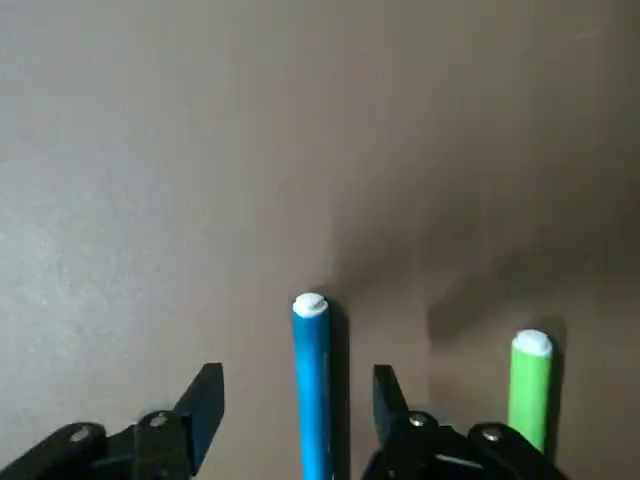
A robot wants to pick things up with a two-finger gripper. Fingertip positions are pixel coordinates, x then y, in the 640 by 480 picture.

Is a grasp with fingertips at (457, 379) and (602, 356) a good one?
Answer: Yes

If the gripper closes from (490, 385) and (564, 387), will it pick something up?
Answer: Yes

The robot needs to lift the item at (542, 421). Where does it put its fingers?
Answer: [[462, 377], [592, 395]]

